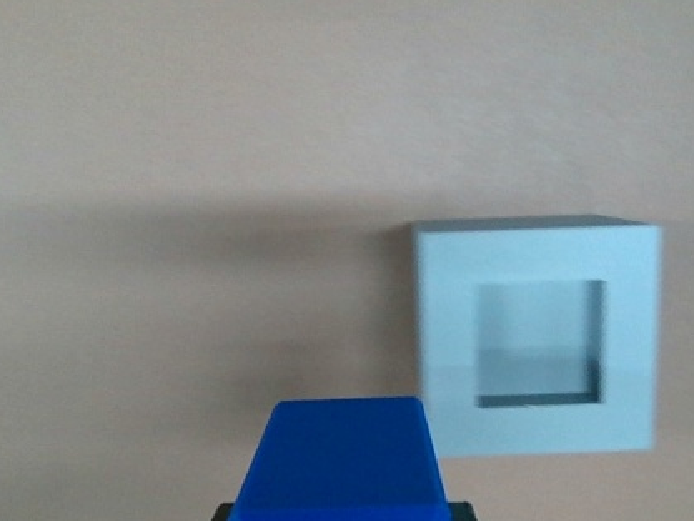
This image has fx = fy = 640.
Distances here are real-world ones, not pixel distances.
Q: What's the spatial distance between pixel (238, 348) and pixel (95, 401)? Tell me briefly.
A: Just about 81 millimetres.
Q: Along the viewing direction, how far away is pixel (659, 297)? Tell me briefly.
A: 312 millimetres.
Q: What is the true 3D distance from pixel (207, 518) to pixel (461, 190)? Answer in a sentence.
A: It's about 218 millimetres.
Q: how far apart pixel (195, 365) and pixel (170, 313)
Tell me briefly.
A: Best guess: 29 millimetres.
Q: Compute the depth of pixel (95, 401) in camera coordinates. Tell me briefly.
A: Estimated at 338 millimetres.
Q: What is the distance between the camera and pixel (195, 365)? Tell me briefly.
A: Approximately 332 millimetres.
